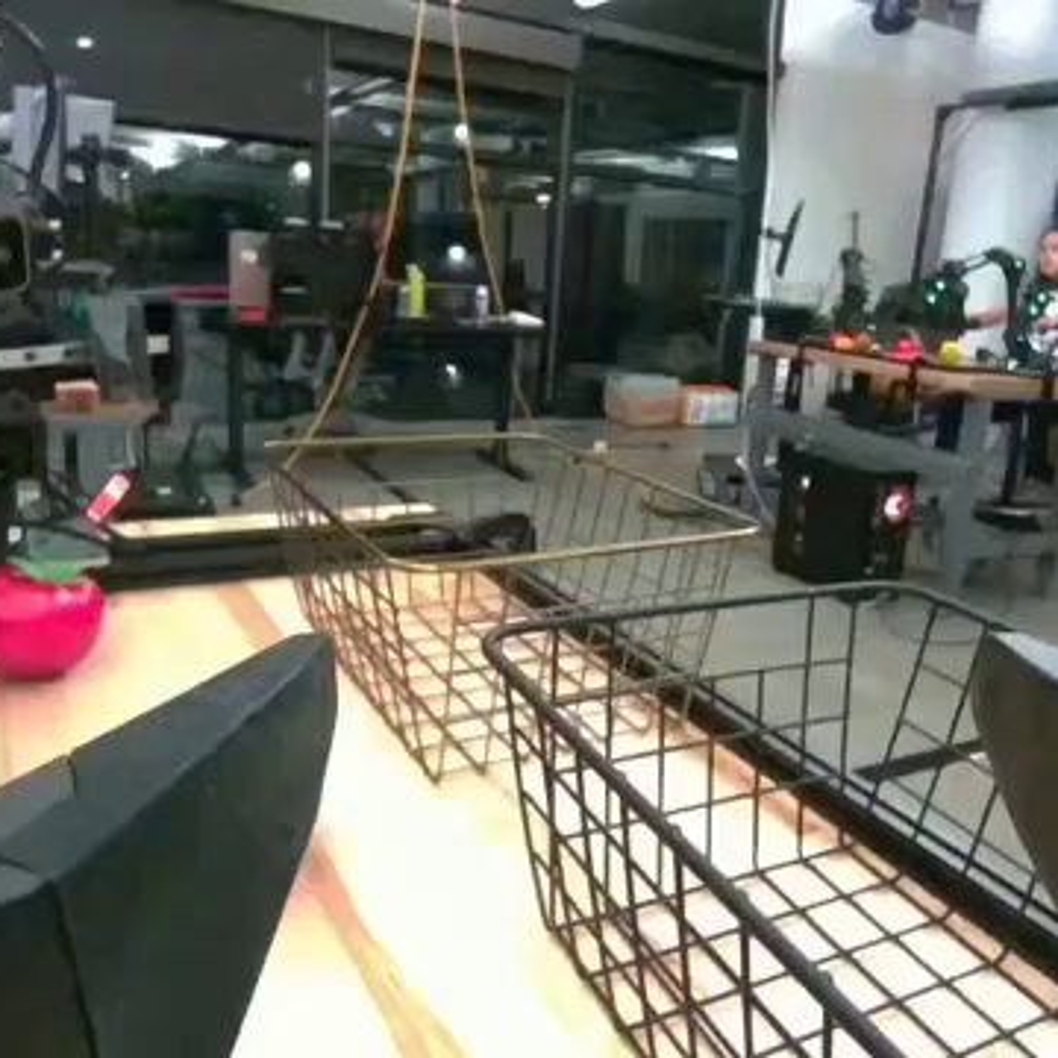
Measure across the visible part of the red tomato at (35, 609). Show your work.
Real size ~ 6.4 cm
Opposite edges: (35, 565), (35, 680)
Size in pixels = 680 - 565 = 115 px
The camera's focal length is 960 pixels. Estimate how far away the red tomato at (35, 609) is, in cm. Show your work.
Depth = focal length * real size / size in pixels = 960 * 6.4 / 115 = 53.4 cm
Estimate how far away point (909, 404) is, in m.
3.392
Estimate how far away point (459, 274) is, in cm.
430.8
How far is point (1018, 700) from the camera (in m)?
0.104
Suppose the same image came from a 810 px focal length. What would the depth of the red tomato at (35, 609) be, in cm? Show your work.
Depth = focal length * real size / size in pixels = 810 * 6.4 / 115 = 45.1 cm
